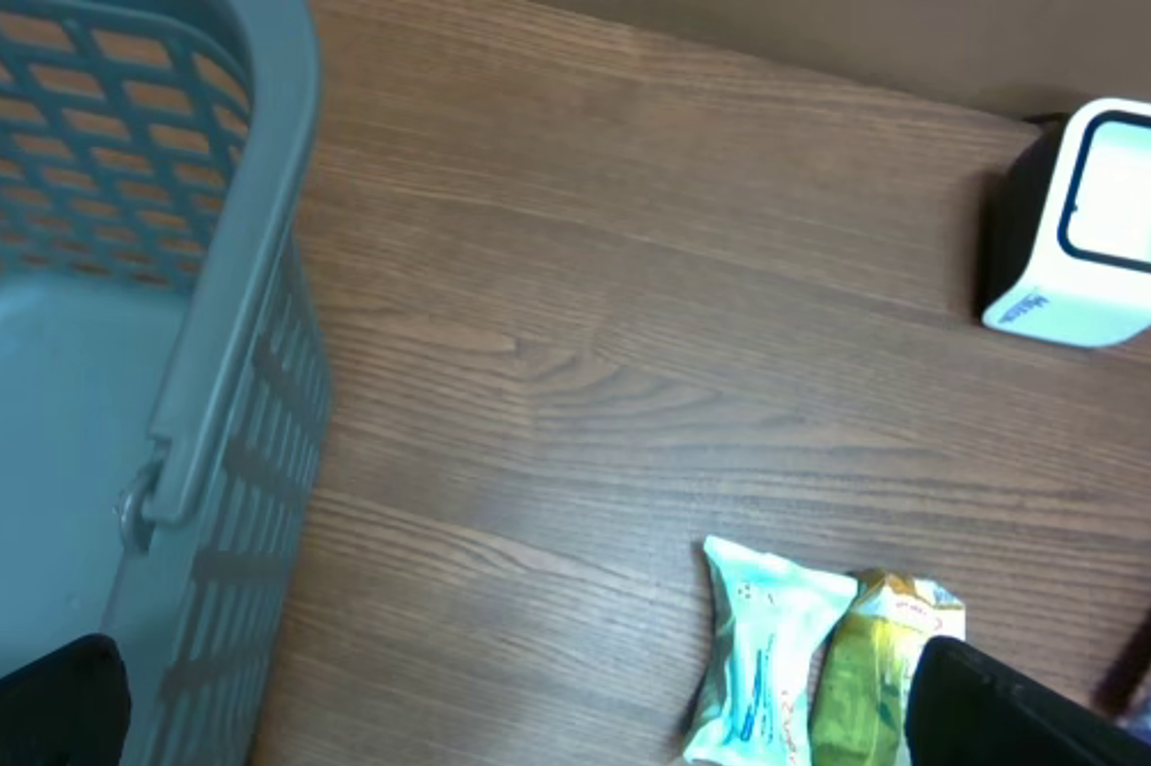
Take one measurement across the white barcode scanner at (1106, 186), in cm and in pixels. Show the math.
Physical size ≈ 14.0 cm
Edge pixels: (1068, 342), (1128, 102)
Size in pixels = √((1128 - 1068)² + (342 - 102)²) = 247 px
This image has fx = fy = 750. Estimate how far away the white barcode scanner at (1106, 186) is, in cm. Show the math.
Distance from the camera = focal length · physical size / size in pixels = 750 · 14.0 / 247 = 42.5 cm
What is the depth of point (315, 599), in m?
0.435
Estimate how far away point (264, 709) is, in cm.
41.9
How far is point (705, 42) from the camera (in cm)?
53.5
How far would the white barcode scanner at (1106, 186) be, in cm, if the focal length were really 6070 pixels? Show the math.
Distance from the camera = focal length · physical size / size in pixels = 6070 · 14.0 / 247 = 344.0 cm
